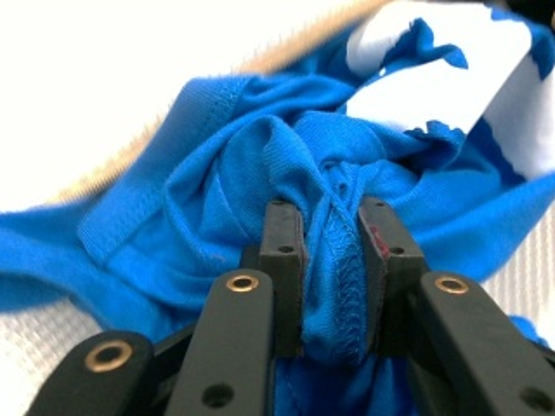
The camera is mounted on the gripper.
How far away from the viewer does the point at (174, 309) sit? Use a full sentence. The point at (174, 309) appears at a camera distance of 10.2cm.
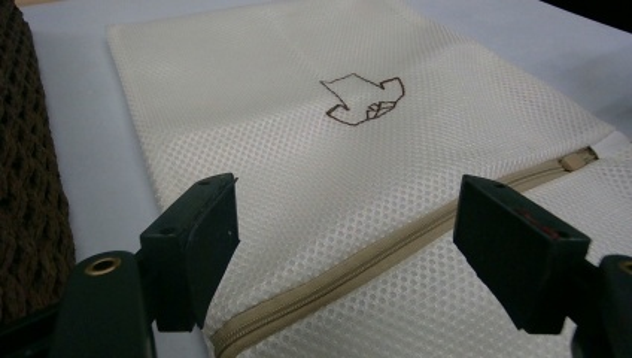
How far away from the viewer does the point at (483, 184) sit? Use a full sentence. The point at (483, 184) appears at a camera distance of 9.2cm.
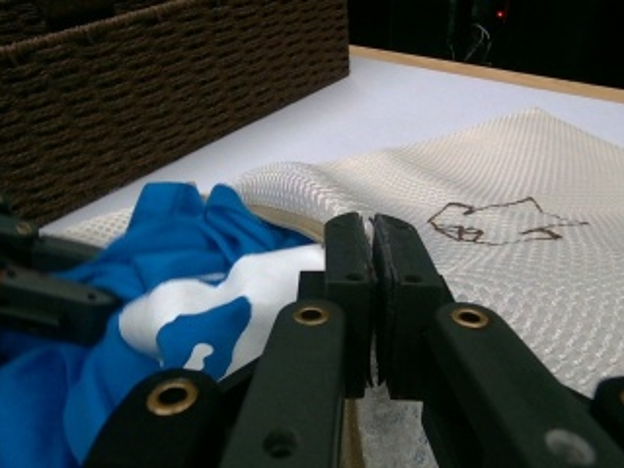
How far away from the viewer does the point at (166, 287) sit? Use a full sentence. The point at (166, 287) appears at a camera distance of 13.8cm.
